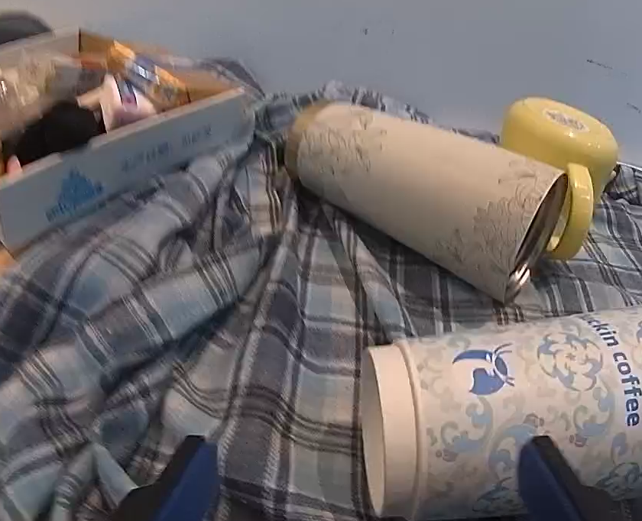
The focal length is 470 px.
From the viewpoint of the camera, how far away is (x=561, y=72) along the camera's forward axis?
1.407 ft

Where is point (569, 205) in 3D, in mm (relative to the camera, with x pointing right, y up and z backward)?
(145, 36, -248)

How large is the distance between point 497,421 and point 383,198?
0.537ft

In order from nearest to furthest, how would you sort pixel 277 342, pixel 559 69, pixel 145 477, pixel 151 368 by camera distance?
1. pixel 145 477
2. pixel 151 368
3. pixel 277 342
4. pixel 559 69

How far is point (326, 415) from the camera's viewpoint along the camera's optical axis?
0.629ft

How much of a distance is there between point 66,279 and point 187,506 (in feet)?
0.478

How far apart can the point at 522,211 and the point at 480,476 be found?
0.136 meters

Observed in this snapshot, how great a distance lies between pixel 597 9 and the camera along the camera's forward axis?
0.379 m

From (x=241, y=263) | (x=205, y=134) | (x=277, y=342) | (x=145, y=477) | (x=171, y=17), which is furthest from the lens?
(x=171, y=17)

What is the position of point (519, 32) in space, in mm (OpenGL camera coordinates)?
(192, 238, -406)

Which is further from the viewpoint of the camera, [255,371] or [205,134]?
[205,134]

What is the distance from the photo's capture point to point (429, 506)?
124mm

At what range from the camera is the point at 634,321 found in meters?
0.140

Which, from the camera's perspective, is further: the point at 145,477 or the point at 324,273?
the point at 324,273

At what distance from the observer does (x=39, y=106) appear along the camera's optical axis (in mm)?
291

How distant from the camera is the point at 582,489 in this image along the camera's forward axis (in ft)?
0.241

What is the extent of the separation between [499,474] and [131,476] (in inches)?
5.25

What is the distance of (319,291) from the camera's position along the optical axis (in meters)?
0.255

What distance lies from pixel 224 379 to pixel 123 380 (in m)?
0.044

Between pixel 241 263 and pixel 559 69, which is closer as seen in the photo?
pixel 241 263

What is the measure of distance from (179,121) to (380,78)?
243 millimetres

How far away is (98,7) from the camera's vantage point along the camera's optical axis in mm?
374

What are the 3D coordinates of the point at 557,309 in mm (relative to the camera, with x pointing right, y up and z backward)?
(142, -27, -257)
